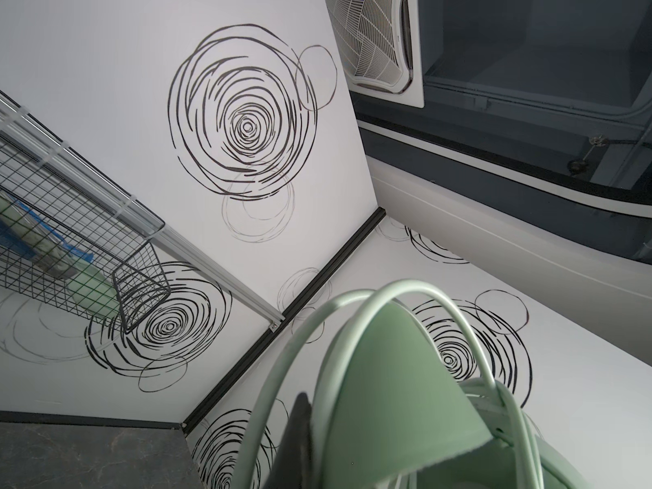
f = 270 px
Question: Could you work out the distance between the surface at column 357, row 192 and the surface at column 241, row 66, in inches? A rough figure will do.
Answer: ~19 inches

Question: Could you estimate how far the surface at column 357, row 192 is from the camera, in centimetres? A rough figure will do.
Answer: ~90 centimetres

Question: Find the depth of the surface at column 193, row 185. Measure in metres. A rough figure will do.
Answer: ~0.55 metres

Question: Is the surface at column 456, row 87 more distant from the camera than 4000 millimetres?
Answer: no

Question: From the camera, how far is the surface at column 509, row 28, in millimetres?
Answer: ~1915 millimetres

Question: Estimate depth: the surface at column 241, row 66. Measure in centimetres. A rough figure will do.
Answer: ~51 centimetres

